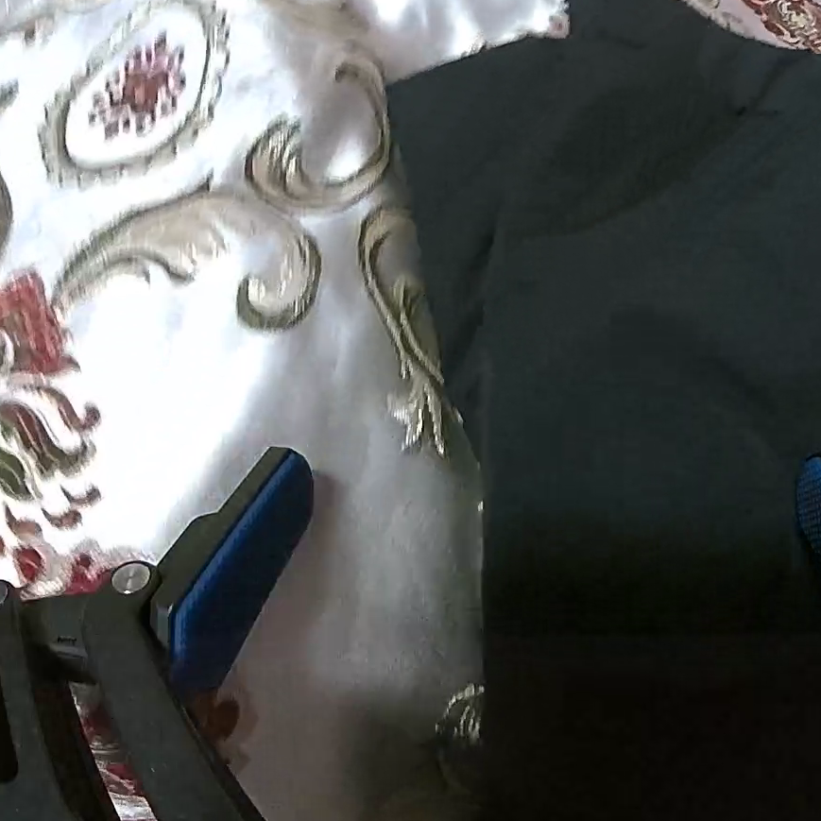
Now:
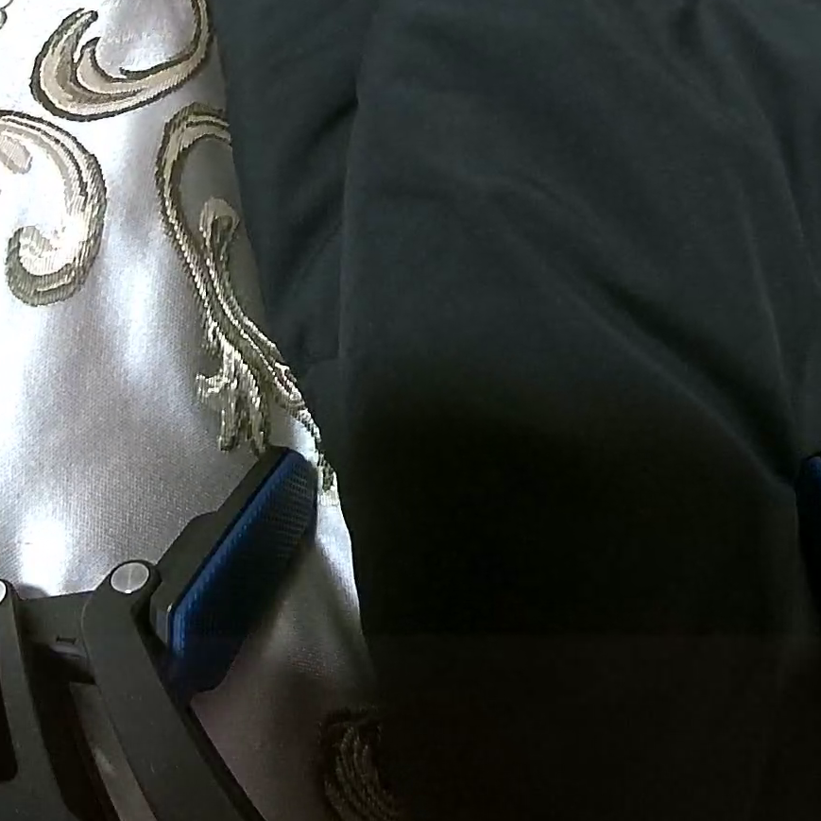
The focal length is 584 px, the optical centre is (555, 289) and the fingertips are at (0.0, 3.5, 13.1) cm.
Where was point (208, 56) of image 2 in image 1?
[391, 159]
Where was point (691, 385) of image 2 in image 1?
[755, 433]
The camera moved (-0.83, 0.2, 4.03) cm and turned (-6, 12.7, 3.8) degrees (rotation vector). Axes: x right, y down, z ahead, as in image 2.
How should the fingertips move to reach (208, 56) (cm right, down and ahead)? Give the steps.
In image 1: (391, 159)
Lens distortion: too large to triangulate
Estimated depth ≈ 11.3 cm
Right of the camera ≈ -8.3 cm
Down from the camera ≈ -5.6 cm
From the fingertips = (right, down, depth) − fingertips = (-8.3, -5.6, 11.3) − (0.0, 3.5, 13.1) = (-8.3, -9.1, -1.8) cm
Between the fingers? no
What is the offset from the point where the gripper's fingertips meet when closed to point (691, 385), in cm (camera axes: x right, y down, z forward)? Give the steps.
In image 1: (755, 433)
Lens distortion: too large to triangulate
Estimated depth ≈ 9.8 cm
Right of the camera = (x − centre x) × depth / focal length = (691 − 555) × 9.8 / 584 = 2.3 cm
Down from the camera = (y − centre y) × depth / focal length = (385 − 289) × 9.8 / 584 = 1.6 cm
From the fingertips = (right, down, depth) − fingertips = (2.3, 1.6, 9.8) − (0.0, 3.5, 13.1) = (2.3, -1.9, -3.3) cm
Between the fingers? no
